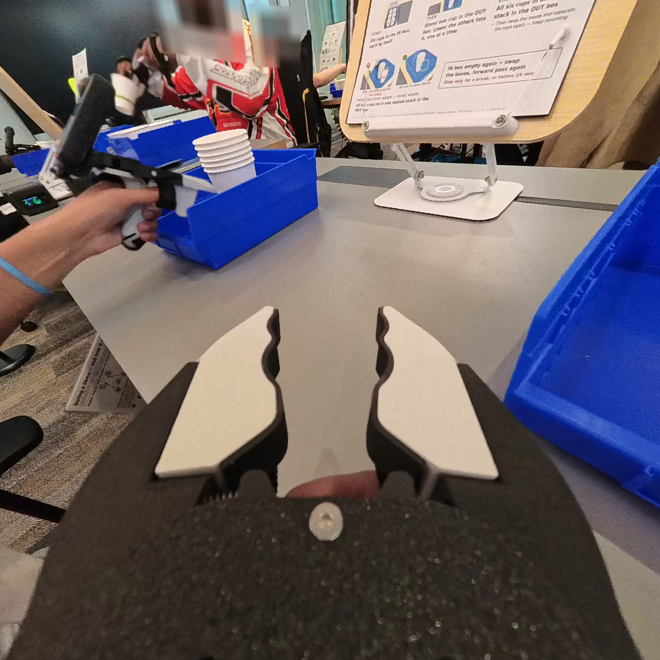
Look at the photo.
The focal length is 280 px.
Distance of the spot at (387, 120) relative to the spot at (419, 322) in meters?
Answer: Roughly 0.331m.
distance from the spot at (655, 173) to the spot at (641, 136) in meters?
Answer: Roughly 1.594m.
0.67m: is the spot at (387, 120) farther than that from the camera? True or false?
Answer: False.
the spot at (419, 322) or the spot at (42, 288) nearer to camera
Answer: The spot at (419, 322).
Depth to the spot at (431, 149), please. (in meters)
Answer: Roughly 2.651m.
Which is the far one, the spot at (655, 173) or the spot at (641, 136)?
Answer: The spot at (641, 136).
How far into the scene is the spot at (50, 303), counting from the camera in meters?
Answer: Roughly 2.072m.
